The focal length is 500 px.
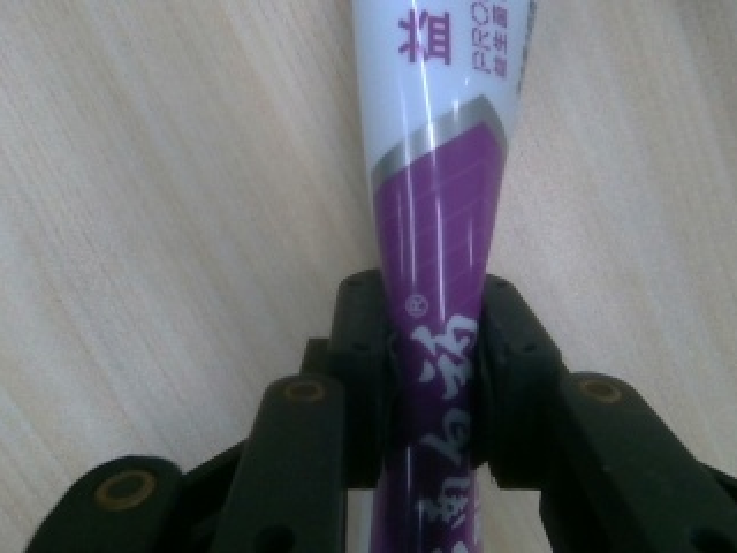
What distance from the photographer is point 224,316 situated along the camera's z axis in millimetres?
115

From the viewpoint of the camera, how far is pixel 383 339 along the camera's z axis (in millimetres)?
75

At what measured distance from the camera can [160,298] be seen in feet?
0.373

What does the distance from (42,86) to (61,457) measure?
0.277 feet

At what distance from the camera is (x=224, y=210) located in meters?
0.111

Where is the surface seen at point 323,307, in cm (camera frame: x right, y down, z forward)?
(-1.0, 0.7, 11.5)

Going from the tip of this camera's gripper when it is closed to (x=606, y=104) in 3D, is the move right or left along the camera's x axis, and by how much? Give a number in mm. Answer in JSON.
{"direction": "right", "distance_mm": 42}

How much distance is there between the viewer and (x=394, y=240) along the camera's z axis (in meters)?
0.076

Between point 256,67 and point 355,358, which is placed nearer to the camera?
point 355,358

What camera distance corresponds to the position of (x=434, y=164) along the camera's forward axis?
7.4cm

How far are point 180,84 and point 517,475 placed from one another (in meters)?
0.099

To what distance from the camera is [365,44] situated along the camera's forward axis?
7.5 centimetres

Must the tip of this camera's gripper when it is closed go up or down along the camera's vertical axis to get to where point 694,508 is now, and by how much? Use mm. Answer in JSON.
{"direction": "down", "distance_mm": 16}

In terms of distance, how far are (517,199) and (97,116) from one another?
3.65 inches

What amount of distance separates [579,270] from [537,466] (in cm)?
5.6

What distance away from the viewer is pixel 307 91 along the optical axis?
0.351ft

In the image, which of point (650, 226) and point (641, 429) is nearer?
point (641, 429)

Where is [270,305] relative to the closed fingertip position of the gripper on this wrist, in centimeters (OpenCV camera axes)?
(-3.2, 0.0, 0.2)

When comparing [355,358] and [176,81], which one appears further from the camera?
[176,81]

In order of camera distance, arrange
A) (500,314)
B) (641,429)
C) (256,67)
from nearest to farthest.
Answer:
(641,429)
(500,314)
(256,67)

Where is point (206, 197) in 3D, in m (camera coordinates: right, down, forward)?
(-0.036, -0.017, 0.110)

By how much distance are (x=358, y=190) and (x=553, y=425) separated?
0.065 metres

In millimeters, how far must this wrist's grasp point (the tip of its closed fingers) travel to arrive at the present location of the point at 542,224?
34

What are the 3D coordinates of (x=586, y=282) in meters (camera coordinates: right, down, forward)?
(0.050, 0.001, 0.115)

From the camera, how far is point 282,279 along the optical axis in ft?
0.373

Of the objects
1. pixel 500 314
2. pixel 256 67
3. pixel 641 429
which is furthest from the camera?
pixel 256 67

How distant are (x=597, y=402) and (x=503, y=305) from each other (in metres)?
0.023
